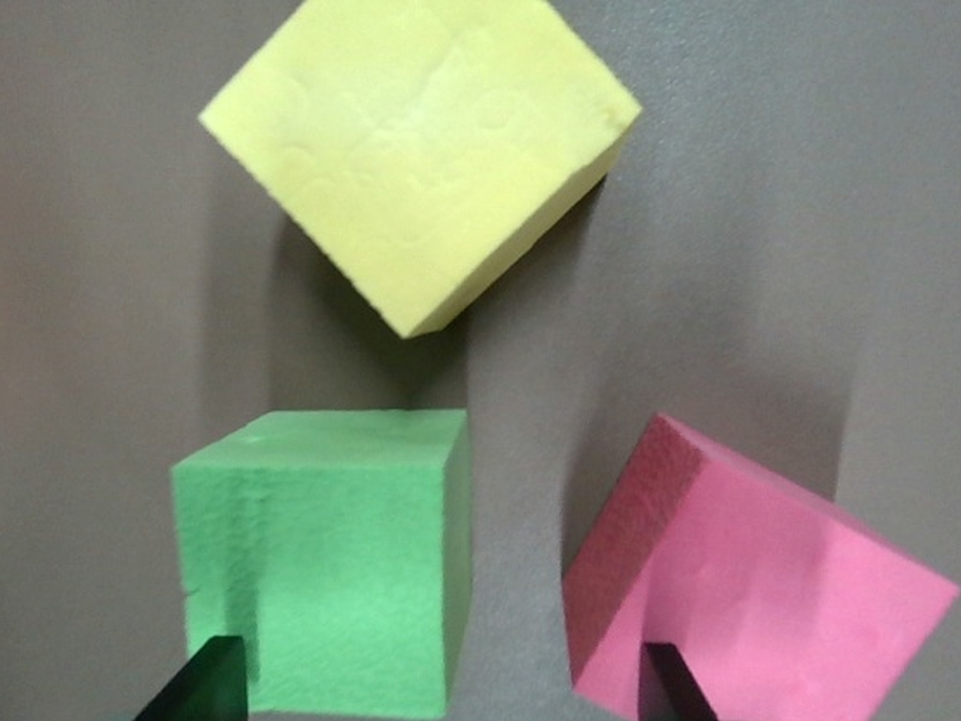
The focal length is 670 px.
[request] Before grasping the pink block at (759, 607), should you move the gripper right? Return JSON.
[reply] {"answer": true}
